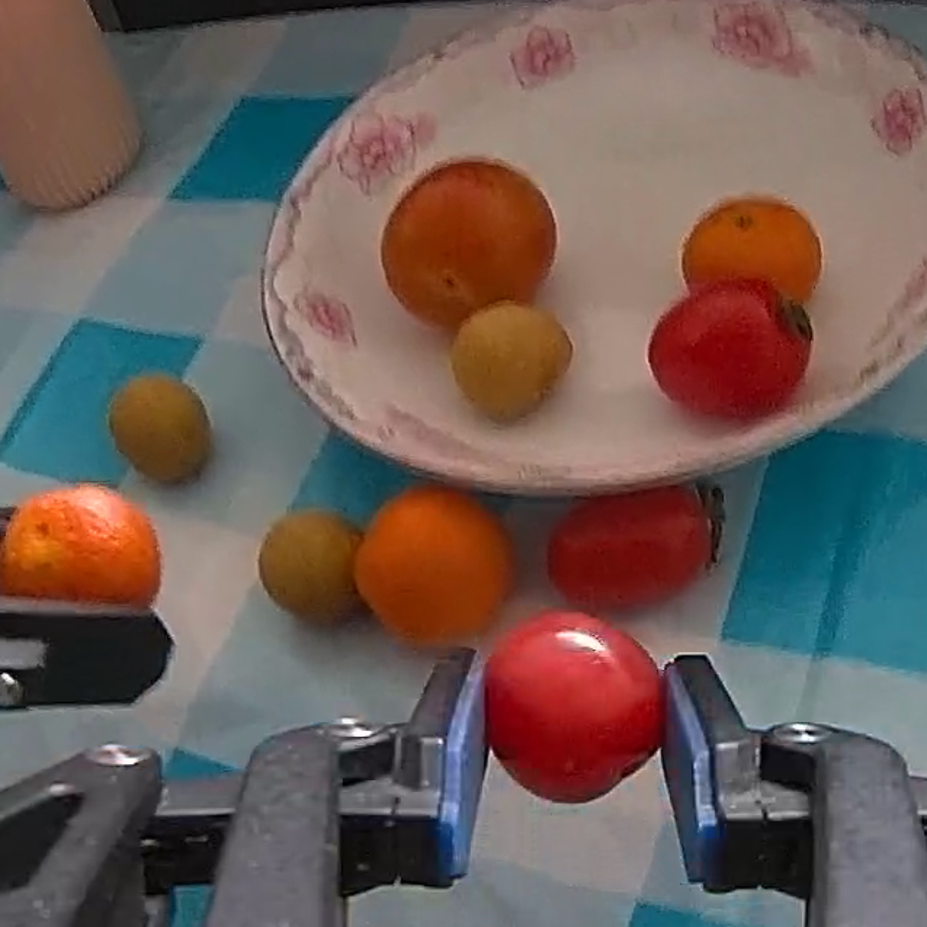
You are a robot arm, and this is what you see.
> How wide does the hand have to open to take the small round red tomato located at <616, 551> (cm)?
2.4cm.
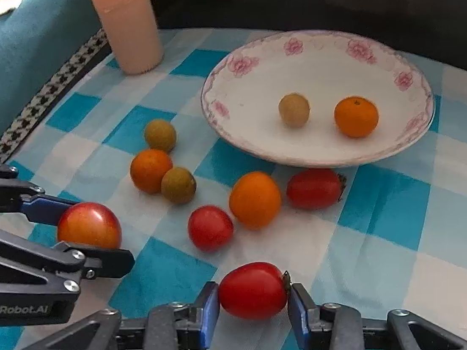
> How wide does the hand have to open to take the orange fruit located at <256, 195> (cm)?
3.2cm.
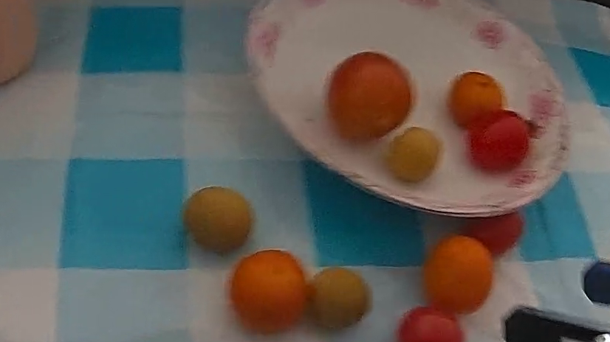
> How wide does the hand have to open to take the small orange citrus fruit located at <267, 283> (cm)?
3.1cm.
